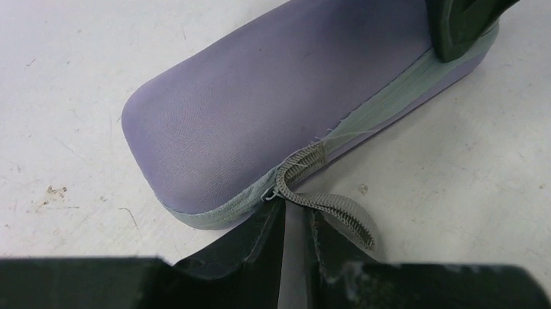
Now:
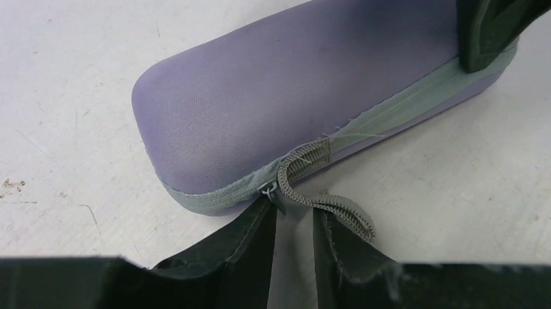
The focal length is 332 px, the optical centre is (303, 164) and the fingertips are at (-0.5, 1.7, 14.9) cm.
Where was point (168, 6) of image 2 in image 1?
[192, 8]
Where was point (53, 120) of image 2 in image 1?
[88, 127]
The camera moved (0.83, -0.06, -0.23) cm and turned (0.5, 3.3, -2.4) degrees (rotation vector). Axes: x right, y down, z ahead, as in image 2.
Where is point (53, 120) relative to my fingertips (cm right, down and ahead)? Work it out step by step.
In image 1: (88, 127)
Lens distortion: small
Without the rotation = (88, 127) rotated by (-0.5, -3.3, 2.4) degrees = (62, 119)
Parallax in x = 62 − 53 = 9 px, too small to triangulate
Depth by eye ≈ 21.7 cm
Right of the camera ≈ -16.7 cm
Down from the camera ≈ -2.9 cm
From the fingertips = (right, down, depth) − fingertips = (-16.7, -2.9, 21.7) − (-0.5, 1.7, 14.9) = (-16.2, -4.6, 6.8) cm
Between the fingers? no
